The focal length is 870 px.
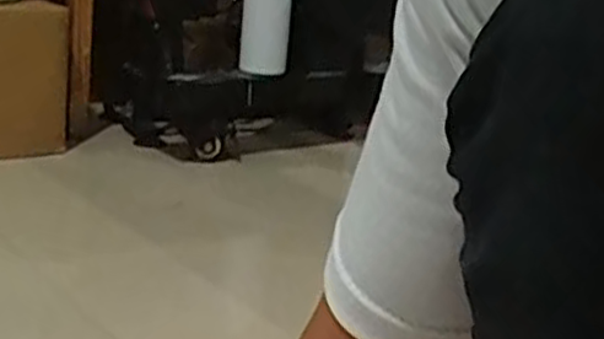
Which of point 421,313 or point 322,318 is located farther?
point 322,318

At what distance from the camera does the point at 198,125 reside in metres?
1.390

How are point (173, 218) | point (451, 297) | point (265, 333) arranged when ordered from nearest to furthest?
1. point (451, 297)
2. point (173, 218)
3. point (265, 333)

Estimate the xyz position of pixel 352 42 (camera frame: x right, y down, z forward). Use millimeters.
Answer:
(94, -235, 1597)

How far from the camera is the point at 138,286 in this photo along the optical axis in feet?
3.872

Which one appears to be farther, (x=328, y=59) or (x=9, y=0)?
(x=328, y=59)

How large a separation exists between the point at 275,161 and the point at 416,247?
3.746 feet

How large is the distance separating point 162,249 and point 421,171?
36.16 inches

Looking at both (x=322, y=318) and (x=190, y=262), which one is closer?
(x=322, y=318)

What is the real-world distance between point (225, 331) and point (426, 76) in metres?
1.046

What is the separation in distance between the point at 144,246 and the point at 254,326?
0.877 ft

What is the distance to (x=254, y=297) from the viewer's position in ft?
4.455

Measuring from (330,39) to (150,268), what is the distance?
578 millimetres

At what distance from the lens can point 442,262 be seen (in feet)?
1.113

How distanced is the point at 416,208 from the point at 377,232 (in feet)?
0.087

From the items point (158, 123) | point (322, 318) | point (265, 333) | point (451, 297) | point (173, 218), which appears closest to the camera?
point (451, 297)

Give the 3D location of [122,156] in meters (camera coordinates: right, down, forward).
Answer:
(-0.303, -0.022, 1.459)

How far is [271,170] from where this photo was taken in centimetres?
144.9

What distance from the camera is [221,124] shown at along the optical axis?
142.7cm

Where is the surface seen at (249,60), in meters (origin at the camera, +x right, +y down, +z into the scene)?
(-0.090, -0.186, 1.483)

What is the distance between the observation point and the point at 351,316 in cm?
37.0

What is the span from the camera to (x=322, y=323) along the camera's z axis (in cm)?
40.5

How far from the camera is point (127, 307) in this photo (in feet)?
3.844
